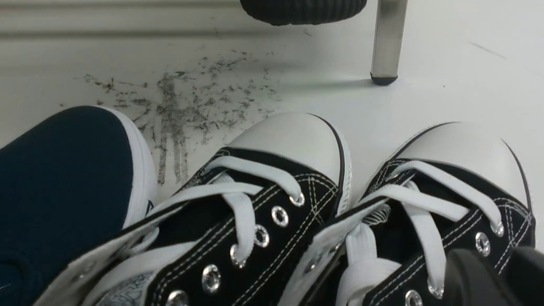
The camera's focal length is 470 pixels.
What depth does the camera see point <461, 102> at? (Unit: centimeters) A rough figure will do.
33
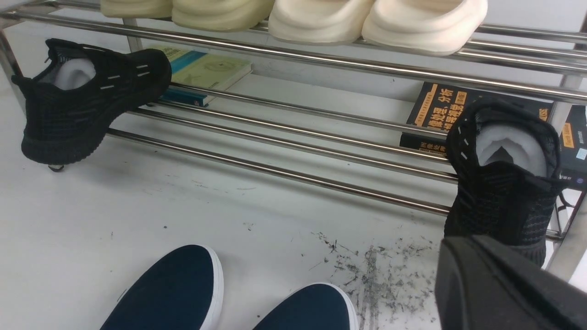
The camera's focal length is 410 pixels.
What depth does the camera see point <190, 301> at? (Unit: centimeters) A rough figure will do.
39
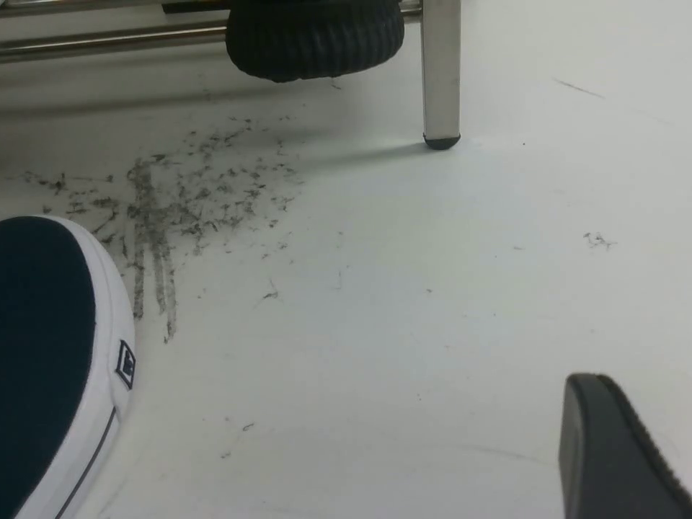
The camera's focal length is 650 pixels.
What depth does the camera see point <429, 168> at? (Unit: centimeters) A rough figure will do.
34
